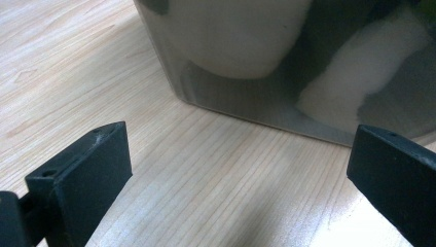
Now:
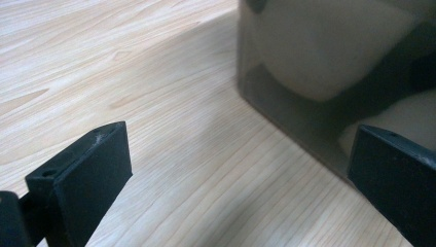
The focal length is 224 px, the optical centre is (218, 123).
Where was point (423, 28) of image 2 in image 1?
moved
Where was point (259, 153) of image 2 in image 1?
[169, 158]
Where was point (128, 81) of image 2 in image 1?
[30, 104]
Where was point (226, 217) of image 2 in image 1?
[128, 236]
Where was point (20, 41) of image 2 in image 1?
out of view
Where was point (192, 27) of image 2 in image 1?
[106, 31]
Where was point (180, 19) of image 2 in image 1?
[93, 25]
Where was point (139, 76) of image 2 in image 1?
[43, 96]
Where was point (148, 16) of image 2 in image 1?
[59, 28]
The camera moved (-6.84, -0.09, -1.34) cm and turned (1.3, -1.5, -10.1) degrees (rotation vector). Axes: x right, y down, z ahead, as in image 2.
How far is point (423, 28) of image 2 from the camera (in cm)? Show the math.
In image 1: it moved, so can't triangulate
Depth by eye ≈ 9.1 cm
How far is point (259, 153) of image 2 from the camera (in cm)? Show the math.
In image 1: (169, 158)
Lens distortion: small
Without the rotation = (169, 158) rotated by (-1.3, 1.5, 10.1) degrees = (169, 154)
Disparity in x = 169 - 259 = -90 px
Pixels from centre = 169 - 218 = -49 px
Depth = (focal length · move right - pixels from centre · move ahead) / disparity = (224 · (-6.84) - (-49) · (-1.34)) / (-90) = (-1532.16 - 65.66) / (-90) = -1597.82 / (-90) = 17.8 cm
